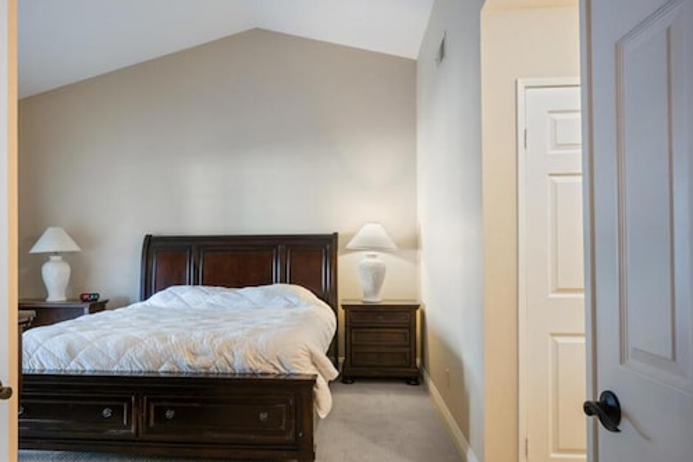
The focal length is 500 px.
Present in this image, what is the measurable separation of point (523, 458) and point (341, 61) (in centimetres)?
396

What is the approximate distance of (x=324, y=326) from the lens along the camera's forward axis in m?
3.66

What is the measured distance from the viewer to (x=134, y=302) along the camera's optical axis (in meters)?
5.00

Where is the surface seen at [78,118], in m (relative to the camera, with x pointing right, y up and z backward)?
(-2.83, 1.18, -5.11)

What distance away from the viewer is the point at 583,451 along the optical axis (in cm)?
239

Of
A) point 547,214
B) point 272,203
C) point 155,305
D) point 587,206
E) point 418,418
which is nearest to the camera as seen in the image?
point 587,206

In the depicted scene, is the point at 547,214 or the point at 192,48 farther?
the point at 192,48

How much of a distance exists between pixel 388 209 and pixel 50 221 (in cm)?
355

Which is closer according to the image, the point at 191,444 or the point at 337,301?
the point at 191,444

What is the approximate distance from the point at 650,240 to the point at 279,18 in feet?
14.9

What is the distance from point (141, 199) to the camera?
16.6ft

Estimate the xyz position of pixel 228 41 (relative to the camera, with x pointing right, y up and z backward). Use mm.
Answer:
(-1220, 1954, -5140)

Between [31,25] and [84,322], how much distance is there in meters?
2.53

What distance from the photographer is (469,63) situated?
8.82ft

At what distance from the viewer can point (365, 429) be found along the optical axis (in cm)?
325

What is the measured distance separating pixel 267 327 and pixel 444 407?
1.36 meters

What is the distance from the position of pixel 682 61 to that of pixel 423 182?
12.3 feet

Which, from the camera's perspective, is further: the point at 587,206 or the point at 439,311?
the point at 439,311

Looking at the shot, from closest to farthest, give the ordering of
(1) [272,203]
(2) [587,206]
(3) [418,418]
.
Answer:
1. (2) [587,206]
2. (3) [418,418]
3. (1) [272,203]

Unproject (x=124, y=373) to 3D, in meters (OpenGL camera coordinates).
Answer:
(-1.22, -0.78, -2.63)

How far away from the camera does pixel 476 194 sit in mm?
2553

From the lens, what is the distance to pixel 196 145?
5.09 meters

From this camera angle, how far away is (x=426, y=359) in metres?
4.47
